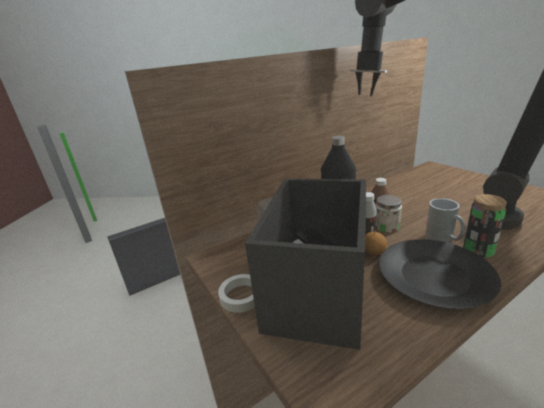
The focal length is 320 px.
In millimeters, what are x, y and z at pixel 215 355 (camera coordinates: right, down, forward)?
(-217, 584, 1221)

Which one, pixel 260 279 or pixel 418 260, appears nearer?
pixel 260 279

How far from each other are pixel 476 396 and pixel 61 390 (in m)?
1.996

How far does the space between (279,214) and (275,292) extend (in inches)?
7.69

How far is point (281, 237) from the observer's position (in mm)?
745

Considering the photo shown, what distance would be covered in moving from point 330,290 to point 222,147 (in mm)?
572

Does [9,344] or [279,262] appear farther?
[9,344]

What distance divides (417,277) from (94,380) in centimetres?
172.6

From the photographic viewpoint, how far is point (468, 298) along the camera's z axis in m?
0.663

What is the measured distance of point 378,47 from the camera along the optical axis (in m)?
0.990

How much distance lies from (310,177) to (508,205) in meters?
0.606

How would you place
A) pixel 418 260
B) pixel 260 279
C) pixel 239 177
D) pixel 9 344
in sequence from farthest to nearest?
pixel 9 344 > pixel 239 177 > pixel 418 260 > pixel 260 279

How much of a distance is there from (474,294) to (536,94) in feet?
1.653

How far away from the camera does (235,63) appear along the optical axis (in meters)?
0.888

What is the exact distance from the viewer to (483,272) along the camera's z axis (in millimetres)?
725

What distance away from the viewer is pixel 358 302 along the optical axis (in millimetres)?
541

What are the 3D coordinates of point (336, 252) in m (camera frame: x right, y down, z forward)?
(0.104, 0.078, 0.507)

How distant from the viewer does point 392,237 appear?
910 mm

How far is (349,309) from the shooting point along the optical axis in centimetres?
55.3

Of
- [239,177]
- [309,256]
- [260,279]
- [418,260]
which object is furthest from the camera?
[239,177]

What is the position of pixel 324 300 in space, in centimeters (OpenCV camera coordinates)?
(9.2, 17.2, 56.0)

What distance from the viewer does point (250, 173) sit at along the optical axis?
103.5cm
